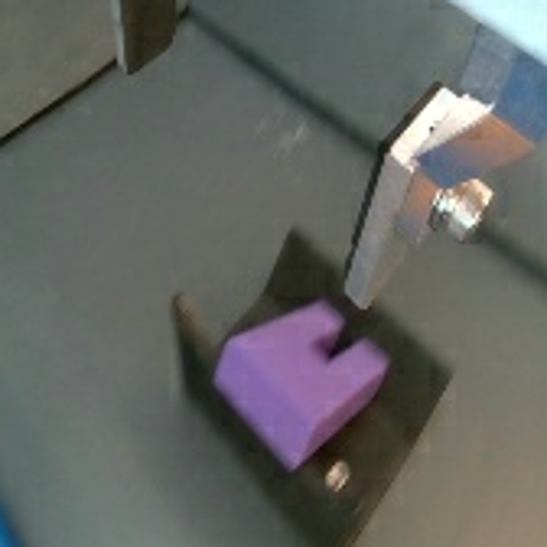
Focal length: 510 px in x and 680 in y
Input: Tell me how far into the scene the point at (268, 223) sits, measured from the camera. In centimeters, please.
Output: 39.9
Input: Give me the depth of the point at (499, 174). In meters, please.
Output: 0.393
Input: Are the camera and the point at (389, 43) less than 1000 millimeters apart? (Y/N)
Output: Y
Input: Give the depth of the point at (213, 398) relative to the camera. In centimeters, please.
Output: 29.0
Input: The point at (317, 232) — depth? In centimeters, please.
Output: 39.7
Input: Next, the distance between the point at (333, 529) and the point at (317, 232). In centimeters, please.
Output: 18.8
